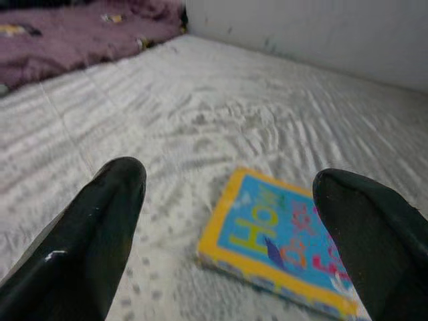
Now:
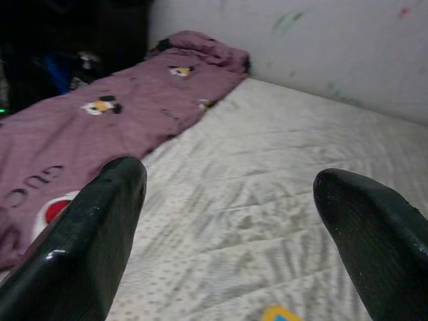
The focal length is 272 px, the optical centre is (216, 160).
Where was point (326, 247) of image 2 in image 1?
[284, 137]
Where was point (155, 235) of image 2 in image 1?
[95, 124]
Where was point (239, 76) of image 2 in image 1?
[177, 29]
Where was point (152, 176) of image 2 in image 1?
[87, 85]
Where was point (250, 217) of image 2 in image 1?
[204, 116]
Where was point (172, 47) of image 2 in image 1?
[101, 1]
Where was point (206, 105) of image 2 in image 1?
[145, 45]
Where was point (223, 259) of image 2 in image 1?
[178, 142]
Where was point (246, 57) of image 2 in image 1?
[183, 8]
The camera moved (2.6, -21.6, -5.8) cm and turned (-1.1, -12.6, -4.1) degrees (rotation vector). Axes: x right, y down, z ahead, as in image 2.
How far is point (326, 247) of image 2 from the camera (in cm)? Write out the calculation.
In image 1: (284, 137)
Lens distortion: small
With the camera's turn undone = (284, 137) rotated by (1.1, 12.6, 4.1) degrees = (354, 137)
Disparity in y = 137 - 247 = -110 px
Pixels from centre = 137 - 160 = -23 px
Depth = (focal length * move down - pixels from centre * move ahead) / disparity = (272 * (-21.6) - (-23) * (-5.8)) / (-110) = (-5875.2 - 133.4) / (-110) = -6008.6 / (-110) = 54.6 cm
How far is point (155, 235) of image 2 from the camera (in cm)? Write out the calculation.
In image 1: (95, 124)
Lens distortion: small
With the camera's turn undone = (95, 124) rotated by (1.1, 12.6, 4.1) degrees = (164, 115)
Disparity in y = 115 - 235 = -120 px
Pixels from centre = 115 - 160 = -45 px
Depth = (focal length * move down - pixels from centre * move ahead) / disparity = (272 * (-21.6) - (-45) * (-5.8)) / (-120) = (-5875.2 - 261) / (-120) = -6136.2 / (-120) = 51.1 cm
